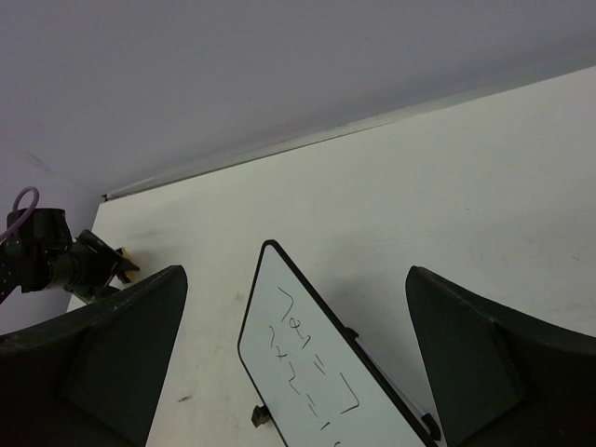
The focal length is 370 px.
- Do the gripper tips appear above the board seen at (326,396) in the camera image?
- yes
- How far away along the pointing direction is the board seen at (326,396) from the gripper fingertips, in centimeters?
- approx. 1.4 cm
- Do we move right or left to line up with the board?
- right
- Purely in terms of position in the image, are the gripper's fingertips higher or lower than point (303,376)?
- higher
